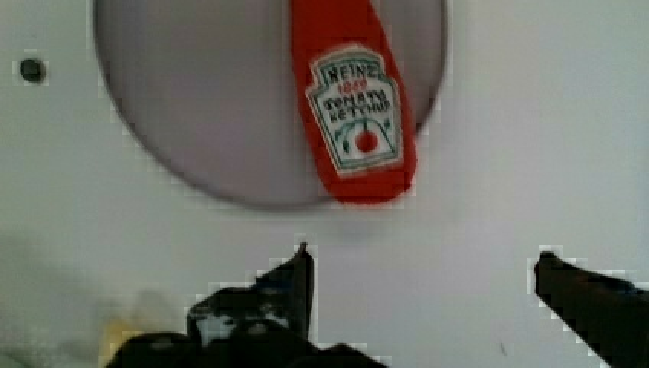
**Question:** depth of point column 530, row 152
Round it.
**Answer:** 34 cm

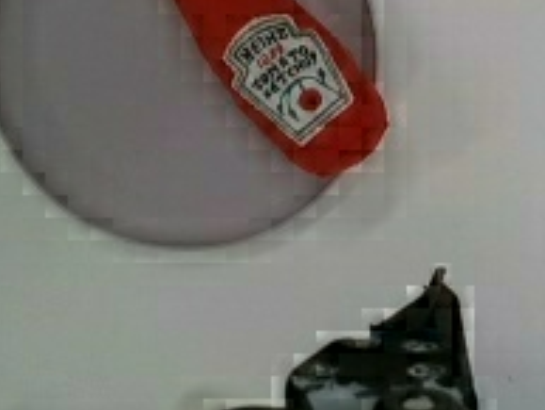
**Question:** depth of point column 430, row 69
Round it.
**Answer:** 53 cm

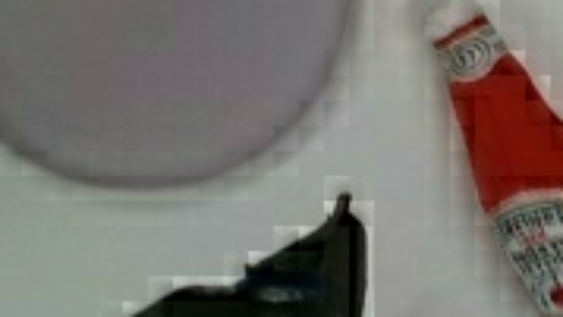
**Question:** depth of point column 451, row 89
Round it.
**Answer:** 51 cm

